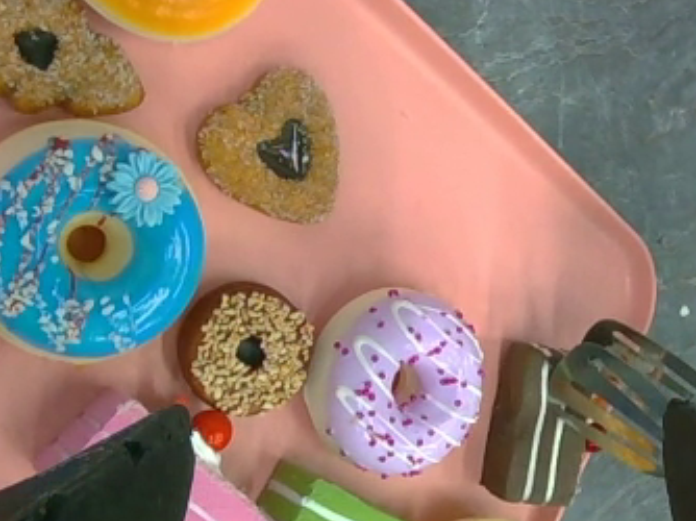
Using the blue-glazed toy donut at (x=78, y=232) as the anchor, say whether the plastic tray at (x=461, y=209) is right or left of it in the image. right
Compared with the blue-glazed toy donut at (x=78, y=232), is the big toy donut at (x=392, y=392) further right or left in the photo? right
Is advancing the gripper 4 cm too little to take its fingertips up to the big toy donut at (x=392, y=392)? yes
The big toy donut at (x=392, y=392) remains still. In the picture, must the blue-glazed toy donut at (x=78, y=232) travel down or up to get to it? down
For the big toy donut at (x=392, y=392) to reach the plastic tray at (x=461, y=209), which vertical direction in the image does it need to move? up
